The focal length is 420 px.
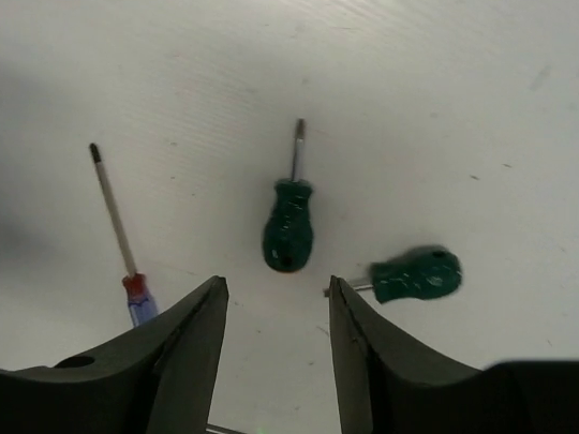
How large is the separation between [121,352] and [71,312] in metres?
0.291

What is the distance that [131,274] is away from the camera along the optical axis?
12.28 inches

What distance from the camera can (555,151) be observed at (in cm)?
27.0

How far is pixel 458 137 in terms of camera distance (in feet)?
0.876

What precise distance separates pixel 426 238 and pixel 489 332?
110 mm

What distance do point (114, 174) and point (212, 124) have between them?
7.5 cm

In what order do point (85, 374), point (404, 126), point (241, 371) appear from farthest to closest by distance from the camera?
point (241, 371) > point (404, 126) > point (85, 374)

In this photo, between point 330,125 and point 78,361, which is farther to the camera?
point 330,125

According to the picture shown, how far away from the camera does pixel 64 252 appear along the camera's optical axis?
30.6cm

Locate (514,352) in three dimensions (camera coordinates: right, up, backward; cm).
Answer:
(19.0, -11.4, -34.4)

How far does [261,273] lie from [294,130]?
0.110 meters

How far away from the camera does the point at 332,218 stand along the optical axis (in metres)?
0.292

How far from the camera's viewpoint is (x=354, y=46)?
0.245 meters

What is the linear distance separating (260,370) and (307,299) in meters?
0.085

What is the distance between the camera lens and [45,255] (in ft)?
1.008

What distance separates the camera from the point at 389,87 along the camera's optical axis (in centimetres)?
25.5

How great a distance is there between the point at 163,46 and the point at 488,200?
230 millimetres

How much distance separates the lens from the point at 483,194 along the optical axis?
0.283 metres

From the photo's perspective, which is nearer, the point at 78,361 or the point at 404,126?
the point at 78,361

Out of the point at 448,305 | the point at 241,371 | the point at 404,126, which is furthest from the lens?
the point at 241,371

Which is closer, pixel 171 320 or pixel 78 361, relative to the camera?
pixel 78 361

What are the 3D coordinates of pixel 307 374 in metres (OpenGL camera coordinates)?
(0.015, -0.136, -0.356)

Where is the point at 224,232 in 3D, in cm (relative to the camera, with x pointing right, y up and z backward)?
(-4.6, -1.1, -29.8)
